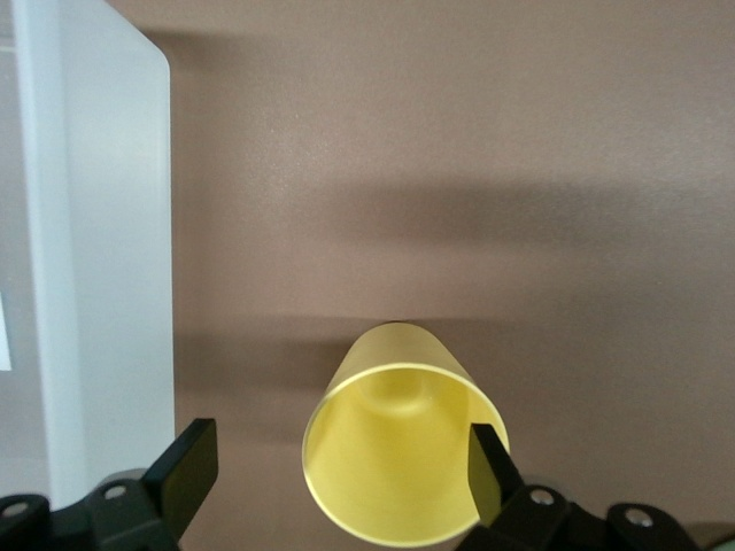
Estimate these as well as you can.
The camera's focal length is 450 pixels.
[request] Need depth of the cup near (397, 460) from the camera.
(1) 11.7cm
(2) 21.6cm
(3) 40.0cm
[reply] 2
[request] Need depth of the spot at (449, 32) from the camera.
(1) 20.8cm
(2) 90.9cm
(3) 43.5cm
(4) 9.9cm
[reply] 1
[request] Need depth of the spot at (94, 458) from the camera.
(1) 36.4cm
(2) 16.8cm
[reply] 2
[request] Need depth of the spot at (711, 126) from the camera.
(1) 21.4cm
(2) 46.0cm
(3) 98.9cm
(4) 212.6cm
[reply] 1
[request] Need depth of the spot at (198, 534) from the camera.
(1) 58.2cm
(2) 27.0cm
(3) 12.5cm
[reply] 2
